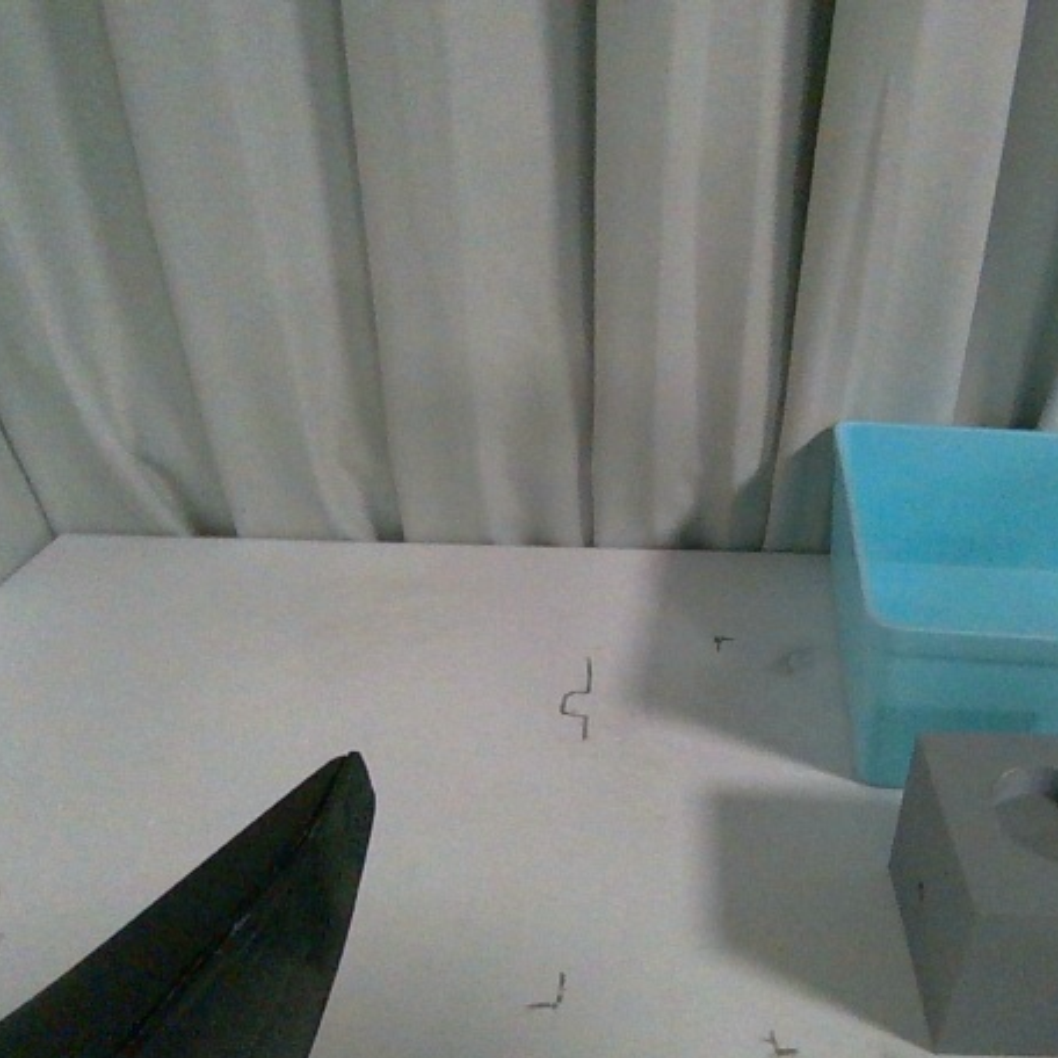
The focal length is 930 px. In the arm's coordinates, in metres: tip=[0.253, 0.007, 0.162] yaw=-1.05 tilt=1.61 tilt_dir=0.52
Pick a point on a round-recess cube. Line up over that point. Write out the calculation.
Round-recess cube: pixel (1033, 926)
Where the gripper would land: below the image
Gap right in the image ~ 0.127 m
Gap up in the image ~ 0.135 m
Image right, in the arm's axes = (cos(yaw), sin(yaw)) = (cos(-1.05), sin(-1.05)) = (0.498, -0.867)
Image up, in the arm's axes = (-sin(yaw), cos(yaw)) = (0.867, 0.498)
Move = gap right * image right + gap up * image up = 0.127 * (0.498, -0.867) + 0.135 * (0.867, 0.498) = (0.180, -0.043) m
Goal = tip + move = (0.253, 0.007) + (0.180, -0.043) = (0.433, -0.036) m
Distance to move = sqrt(0.180**2 + (-0.043)**2) = 0.185 m
Lined up before moving (within 0.02 m)? 0.185 >= 0.02, so no
